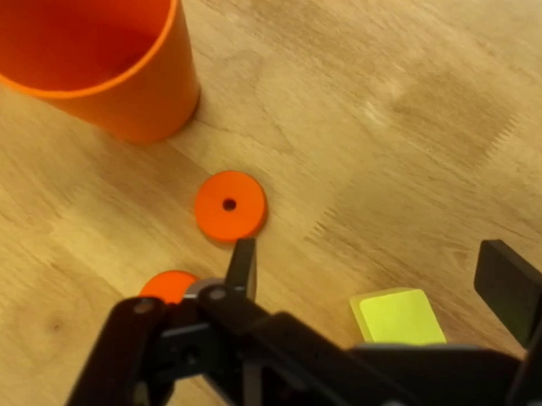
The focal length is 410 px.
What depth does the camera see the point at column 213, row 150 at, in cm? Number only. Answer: 22.5
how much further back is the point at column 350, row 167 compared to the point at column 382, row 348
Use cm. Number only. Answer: 12.3
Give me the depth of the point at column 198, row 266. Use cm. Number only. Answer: 21.5
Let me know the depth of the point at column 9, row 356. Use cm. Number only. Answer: 21.2
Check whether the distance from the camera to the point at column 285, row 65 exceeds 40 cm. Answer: no
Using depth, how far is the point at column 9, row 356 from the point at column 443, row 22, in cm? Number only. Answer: 29.0
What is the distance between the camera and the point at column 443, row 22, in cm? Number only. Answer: 23.1
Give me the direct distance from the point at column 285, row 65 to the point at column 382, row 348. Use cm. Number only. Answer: 17.5
